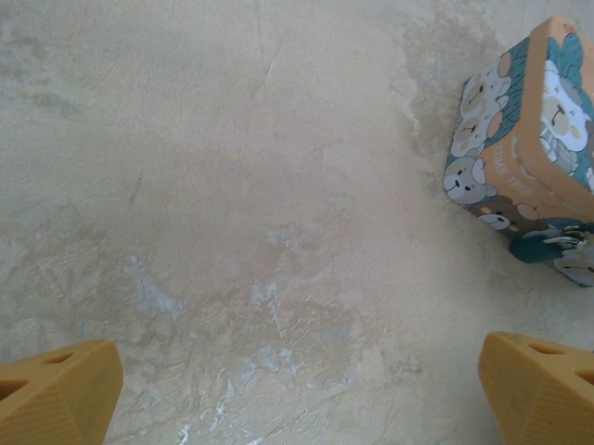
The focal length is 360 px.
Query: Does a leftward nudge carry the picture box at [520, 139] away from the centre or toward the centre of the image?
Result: Toward the centre.
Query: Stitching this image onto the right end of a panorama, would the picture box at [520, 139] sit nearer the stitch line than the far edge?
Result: No.
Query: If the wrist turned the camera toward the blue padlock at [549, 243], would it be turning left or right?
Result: Right.
